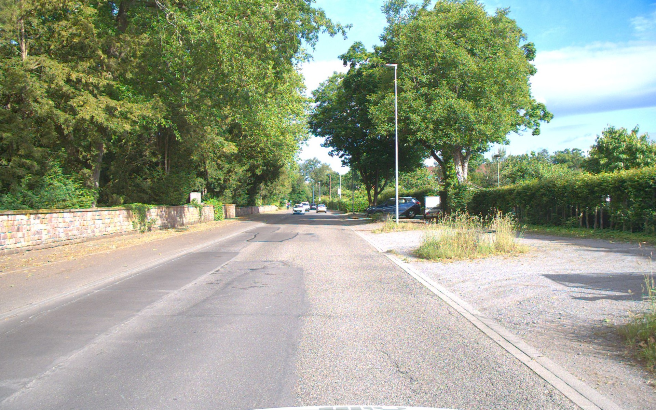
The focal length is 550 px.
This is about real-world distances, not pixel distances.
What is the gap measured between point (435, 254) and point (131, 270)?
7.57 meters

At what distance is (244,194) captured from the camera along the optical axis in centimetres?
6781

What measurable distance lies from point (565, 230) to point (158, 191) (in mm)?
23655

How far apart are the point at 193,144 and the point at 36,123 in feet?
46.8

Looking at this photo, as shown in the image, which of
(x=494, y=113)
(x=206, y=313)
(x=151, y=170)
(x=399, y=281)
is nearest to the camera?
(x=206, y=313)

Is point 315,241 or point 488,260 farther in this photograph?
point 315,241

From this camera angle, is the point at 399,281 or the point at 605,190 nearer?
the point at 399,281

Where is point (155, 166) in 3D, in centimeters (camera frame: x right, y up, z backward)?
(-1202, 228, -3733)

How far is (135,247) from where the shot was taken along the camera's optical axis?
59.8 ft

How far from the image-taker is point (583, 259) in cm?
1235

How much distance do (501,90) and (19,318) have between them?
2795cm

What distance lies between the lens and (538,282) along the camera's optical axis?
9510mm

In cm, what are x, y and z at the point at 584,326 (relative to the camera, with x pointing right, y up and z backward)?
(299, -141, -658)

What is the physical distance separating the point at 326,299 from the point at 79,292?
4218mm

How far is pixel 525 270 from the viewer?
1111 centimetres

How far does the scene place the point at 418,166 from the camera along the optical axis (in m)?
57.3

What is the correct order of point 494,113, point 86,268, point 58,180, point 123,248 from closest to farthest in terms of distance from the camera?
point 86,268 → point 123,248 → point 58,180 → point 494,113

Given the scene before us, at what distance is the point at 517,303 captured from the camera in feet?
26.8

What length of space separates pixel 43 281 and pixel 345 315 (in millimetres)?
6285

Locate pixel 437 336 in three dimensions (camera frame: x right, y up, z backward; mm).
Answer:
(1222, -1498, -6444)

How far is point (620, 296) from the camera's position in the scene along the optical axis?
7.97 metres

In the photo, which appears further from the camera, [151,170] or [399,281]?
[151,170]

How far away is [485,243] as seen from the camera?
14573 mm
